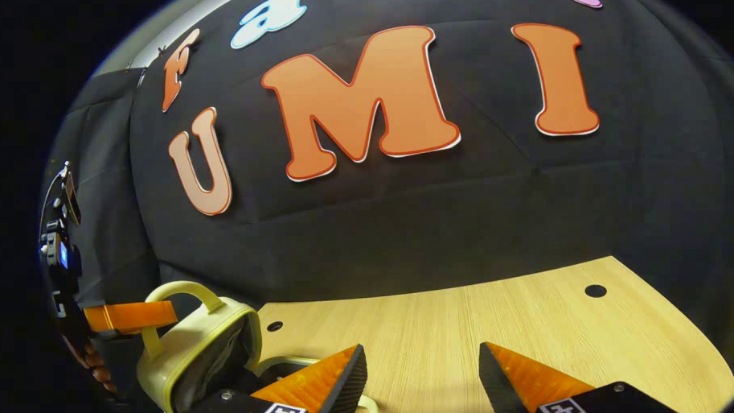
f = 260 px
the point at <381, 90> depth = 44.5 cm
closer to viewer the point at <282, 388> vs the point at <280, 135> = The point at <282, 388>
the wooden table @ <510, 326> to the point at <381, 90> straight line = 57.6 cm
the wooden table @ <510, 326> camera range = 39.8 cm
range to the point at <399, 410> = 28.5 cm
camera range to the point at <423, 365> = 37.3 cm
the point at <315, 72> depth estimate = 46.4 cm
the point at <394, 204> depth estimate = 52.5 cm
